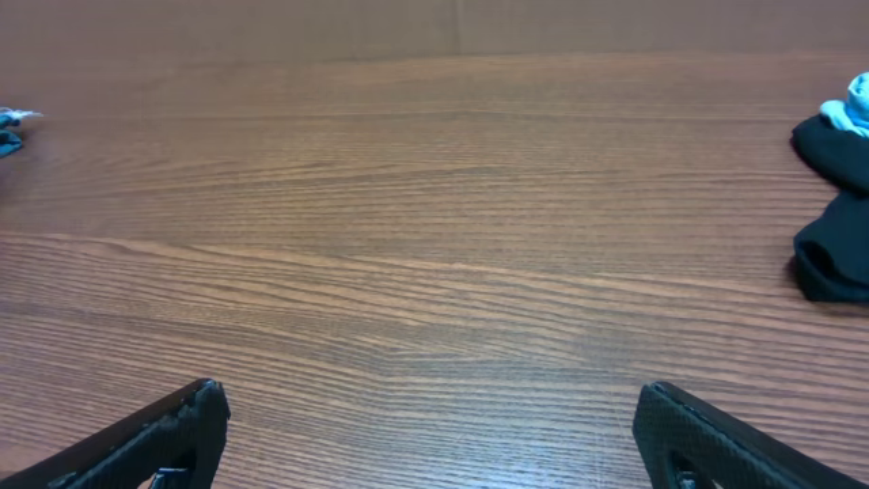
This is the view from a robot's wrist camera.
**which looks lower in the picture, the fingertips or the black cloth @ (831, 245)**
the fingertips

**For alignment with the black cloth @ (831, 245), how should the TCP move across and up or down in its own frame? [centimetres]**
23.7 cm right; 3.8 cm down

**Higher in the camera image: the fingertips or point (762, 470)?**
the fingertips

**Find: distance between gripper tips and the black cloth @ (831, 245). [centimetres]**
29.2 cm

